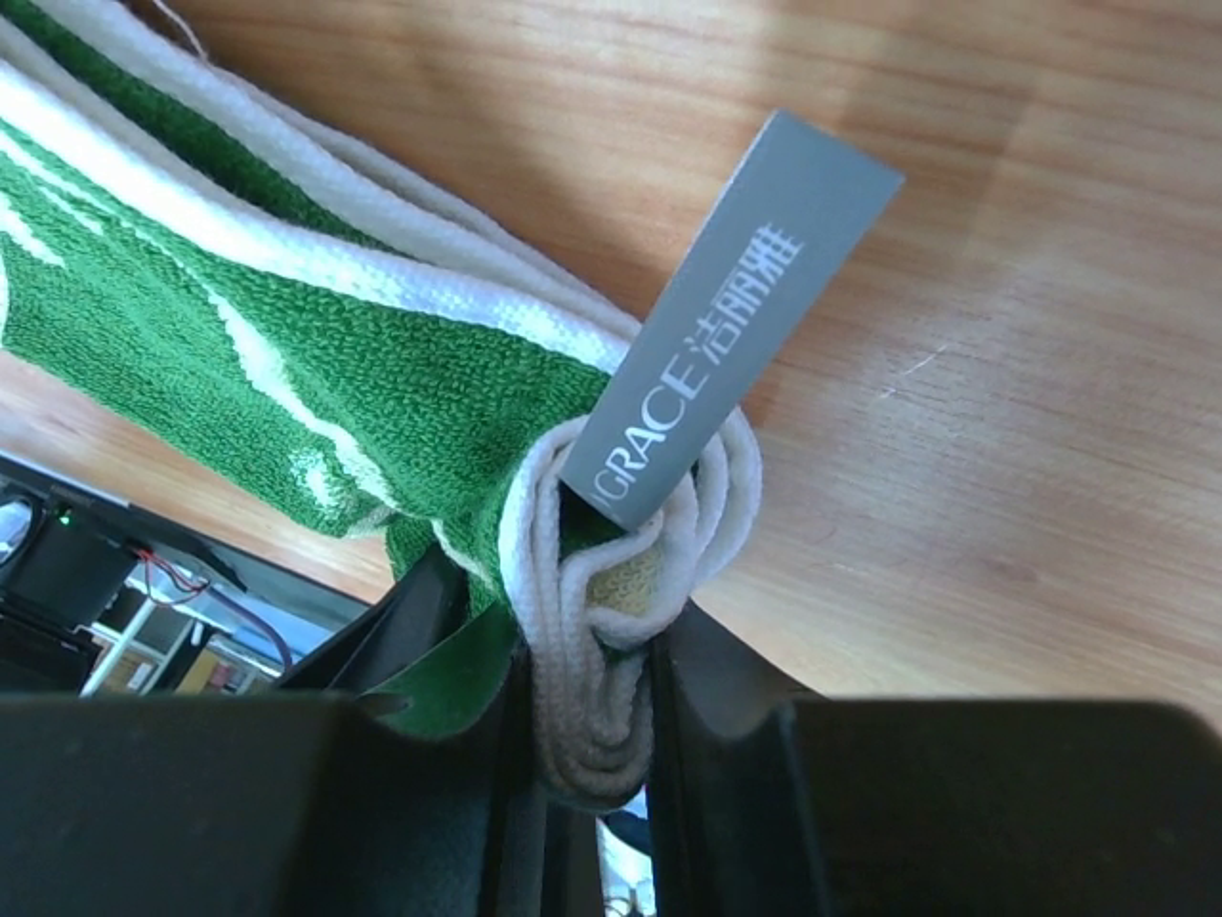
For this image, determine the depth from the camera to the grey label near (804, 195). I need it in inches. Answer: About 2.8 in
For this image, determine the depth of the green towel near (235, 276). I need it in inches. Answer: About 3.7 in
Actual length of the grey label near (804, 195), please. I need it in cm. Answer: About 5.1 cm
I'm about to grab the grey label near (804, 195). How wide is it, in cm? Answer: About 1.4 cm
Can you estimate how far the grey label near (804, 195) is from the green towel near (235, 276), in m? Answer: About 0.070 m
